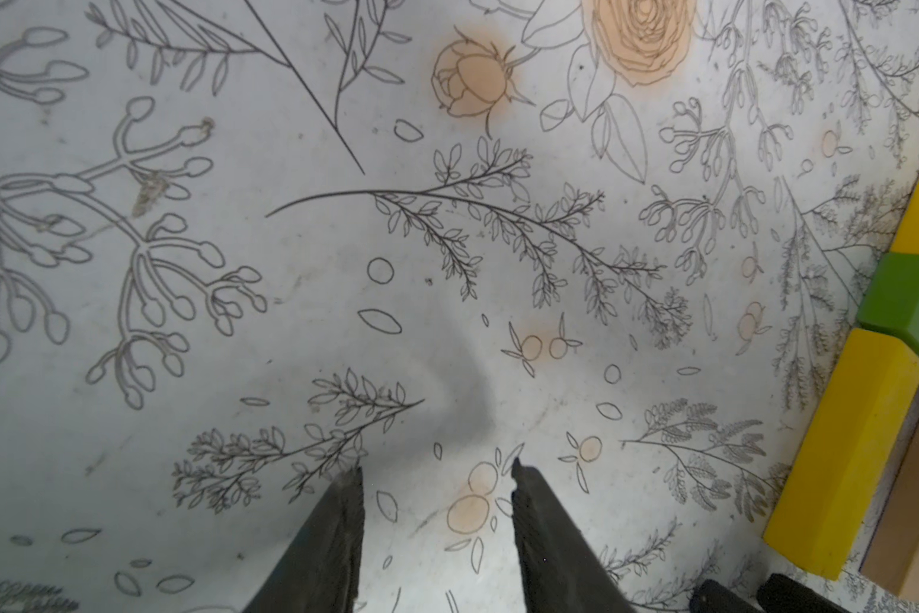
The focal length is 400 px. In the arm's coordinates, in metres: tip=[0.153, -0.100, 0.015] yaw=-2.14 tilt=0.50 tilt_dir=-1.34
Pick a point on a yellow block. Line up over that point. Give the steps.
Yellow block: pixel (848, 441)
Spot straight below the gripper: (417, 465)
Error right in the image ≈ 0.169 m
Error up in the image ≈ -0.021 m (measured in the arm's xy plane; from this camera angle, the point appears above the landing spot)
Image right, in the arm's axes = (cos(yaw), sin(yaw)) = (cos(-2.14), sin(-2.14)) = (-0.539, -0.842)
Image up, in the arm's axes = (-sin(yaw), cos(yaw)) = (0.842, -0.539)
Move = error right × image right + error up × image up = 0.169 × (-0.539, -0.842) + (-0.021) × (0.842, -0.539) = (-0.109, -0.131) m
New position = tip + move = (0.153, -0.100) + (-0.109, -0.131) = (0.044, -0.231) m
Distance to move = √((-0.109)² + (-0.131)²) = 0.170 m
Already lined up (within 0.02 m)? 0.170 ≥ 0.02, so no
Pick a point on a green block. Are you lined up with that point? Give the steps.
Green block: pixel (900, 310)
Spot straight below the gripper: (417, 465)
Error right in the image ≈ 0.194 m
Error up in the image ≈ 0.025 m
Image right, in the arm's axes = (cos(yaw), sin(yaw)) = (cos(-2.14), sin(-2.14)) = (-0.539, -0.842)
Image up, in the arm's axes = (-sin(yaw), cos(yaw)) = (0.842, -0.539)
Move = error right × image right + error up × image up = 0.194 × (-0.539, -0.842) + 0.025 × (0.842, -0.539) = (-0.084, -0.177) m
New position = tip + move = (0.153, -0.100) + (-0.084, -0.177) = (0.069, -0.277) m
Distance to move = √((-0.084)² + (-0.177)²) = 0.196 m
Lined up (within 0.02 m)? 0.196 ≥ 0.02, so no
